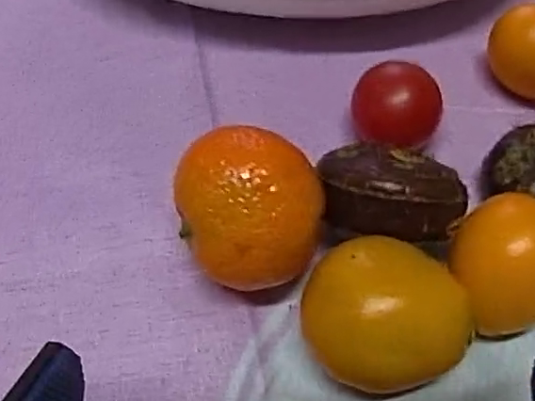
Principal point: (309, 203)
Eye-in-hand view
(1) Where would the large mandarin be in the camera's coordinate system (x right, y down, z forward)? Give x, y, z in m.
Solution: -0.013, 0.003, 0.137
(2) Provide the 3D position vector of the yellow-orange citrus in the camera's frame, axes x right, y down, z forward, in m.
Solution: 0.018, 0.027, 0.127
